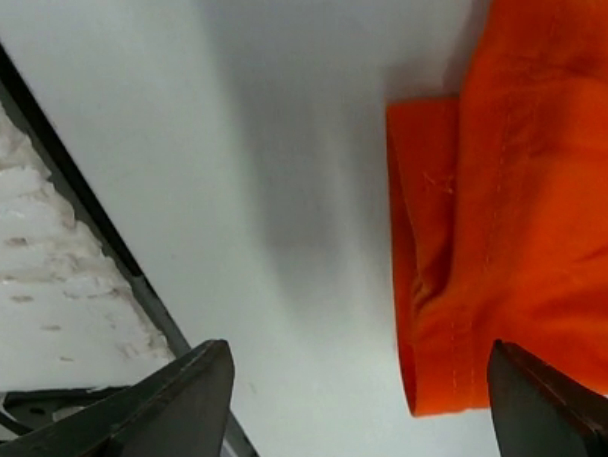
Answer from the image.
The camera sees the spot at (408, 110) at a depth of 13.5 cm.
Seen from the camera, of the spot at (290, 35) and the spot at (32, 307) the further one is the spot at (32, 307).
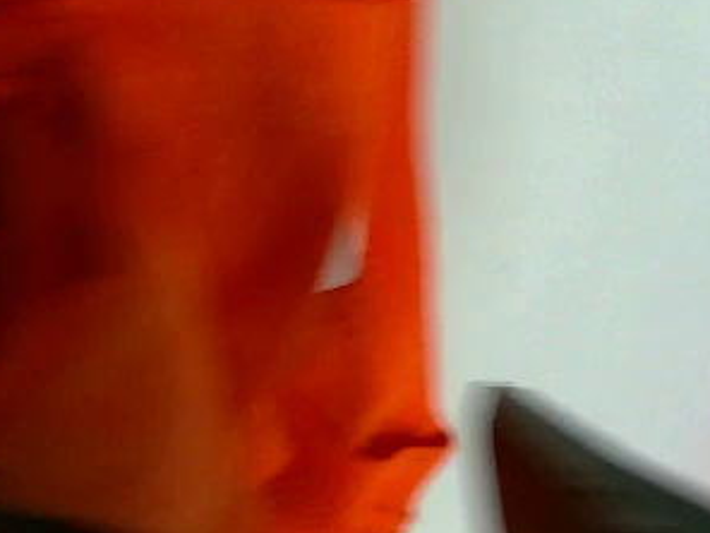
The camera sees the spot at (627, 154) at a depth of 23.6 cm.
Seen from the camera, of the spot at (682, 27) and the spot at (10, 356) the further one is the spot at (682, 27).
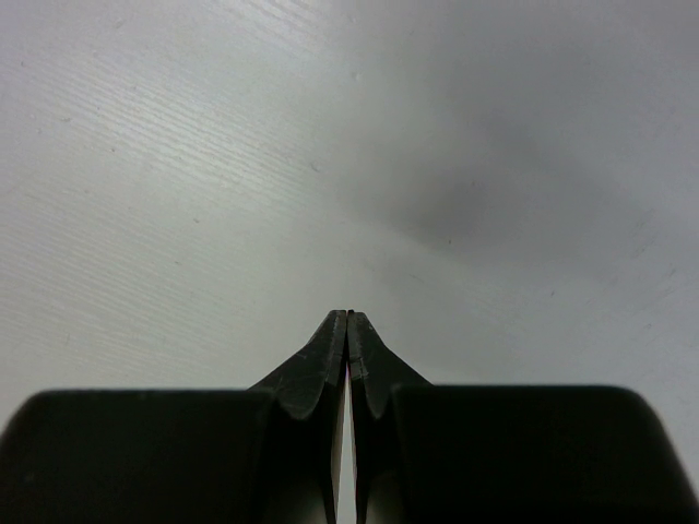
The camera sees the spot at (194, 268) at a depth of 20.5 cm.
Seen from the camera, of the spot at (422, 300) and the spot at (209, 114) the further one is the spot at (422, 300).
